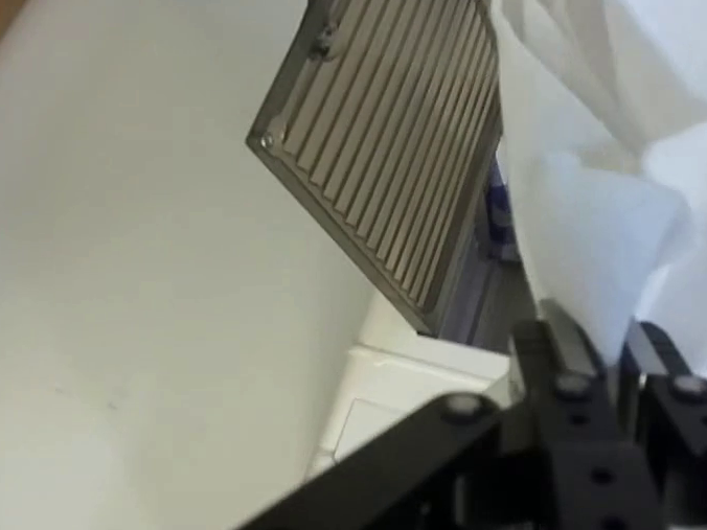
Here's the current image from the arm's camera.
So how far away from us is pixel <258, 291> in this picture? Roughly 860 mm.
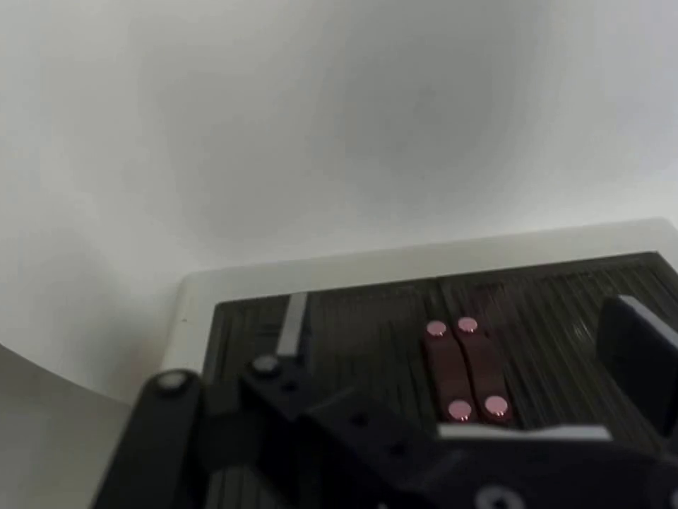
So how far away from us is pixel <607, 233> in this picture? Roughly 483 mm.
